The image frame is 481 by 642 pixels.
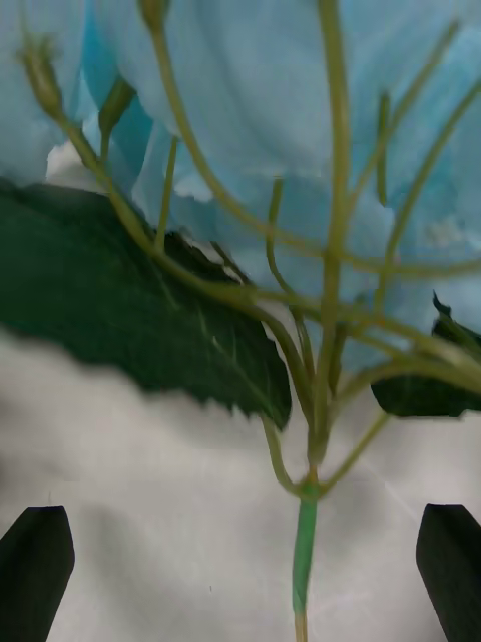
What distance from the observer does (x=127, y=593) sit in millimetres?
119

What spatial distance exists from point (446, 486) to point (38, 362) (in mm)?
122

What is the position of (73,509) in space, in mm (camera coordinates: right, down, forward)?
(-48, 56, 117)

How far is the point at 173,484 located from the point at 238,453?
2.1cm

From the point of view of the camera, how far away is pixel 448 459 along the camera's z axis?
11.1 cm

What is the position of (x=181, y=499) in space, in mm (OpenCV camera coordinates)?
(-16, 52, 115)

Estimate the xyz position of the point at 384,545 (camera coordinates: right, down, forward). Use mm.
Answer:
(44, 66, 115)

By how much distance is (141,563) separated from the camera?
0.118m

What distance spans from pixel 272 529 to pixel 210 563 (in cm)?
2.1

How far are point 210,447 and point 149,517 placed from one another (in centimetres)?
2.9

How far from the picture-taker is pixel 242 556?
11.6 cm

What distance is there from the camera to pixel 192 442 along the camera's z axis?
113 mm

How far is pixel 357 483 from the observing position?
11.3 centimetres

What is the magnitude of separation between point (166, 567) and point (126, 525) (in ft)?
0.058

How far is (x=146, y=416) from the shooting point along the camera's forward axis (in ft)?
0.370

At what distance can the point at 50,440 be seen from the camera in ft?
0.376

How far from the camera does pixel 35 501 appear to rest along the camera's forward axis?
11.7 cm

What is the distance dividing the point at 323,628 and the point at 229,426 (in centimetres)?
7.0
